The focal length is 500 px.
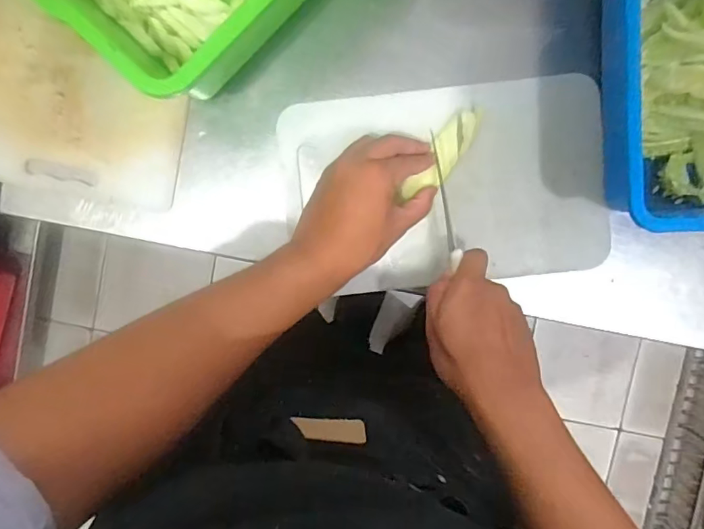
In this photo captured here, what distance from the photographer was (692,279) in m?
0.513

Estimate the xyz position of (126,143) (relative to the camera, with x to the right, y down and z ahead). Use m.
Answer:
(-0.229, -0.122, 0.507)

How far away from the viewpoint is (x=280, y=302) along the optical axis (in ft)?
1.277

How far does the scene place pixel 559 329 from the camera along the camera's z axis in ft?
4.471

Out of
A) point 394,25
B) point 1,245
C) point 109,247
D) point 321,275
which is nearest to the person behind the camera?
point 321,275

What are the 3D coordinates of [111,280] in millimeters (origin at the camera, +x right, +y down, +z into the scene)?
(-662, 44, 1376)

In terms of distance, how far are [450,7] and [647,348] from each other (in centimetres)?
119.8

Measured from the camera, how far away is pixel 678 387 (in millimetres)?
1403

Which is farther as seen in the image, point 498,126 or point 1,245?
point 1,245

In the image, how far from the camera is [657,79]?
0.458m

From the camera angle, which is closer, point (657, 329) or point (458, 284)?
point (458, 284)

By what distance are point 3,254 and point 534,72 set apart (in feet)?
3.943

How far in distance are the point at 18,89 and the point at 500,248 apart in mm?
509

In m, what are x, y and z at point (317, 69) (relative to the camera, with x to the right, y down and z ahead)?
(-0.034, -0.196, 0.501)

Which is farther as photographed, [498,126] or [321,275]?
[498,126]

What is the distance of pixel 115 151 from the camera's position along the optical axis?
50.7cm

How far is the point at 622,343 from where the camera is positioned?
1.353 meters

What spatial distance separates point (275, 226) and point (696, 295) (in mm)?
440

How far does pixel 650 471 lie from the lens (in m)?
1.403

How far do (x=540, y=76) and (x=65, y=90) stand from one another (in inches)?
18.64

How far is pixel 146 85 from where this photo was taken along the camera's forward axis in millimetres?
368

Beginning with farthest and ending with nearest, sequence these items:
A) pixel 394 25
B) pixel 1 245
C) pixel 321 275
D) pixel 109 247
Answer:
pixel 109 247 > pixel 1 245 > pixel 394 25 > pixel 321 275

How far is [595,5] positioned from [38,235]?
1296 millimetres
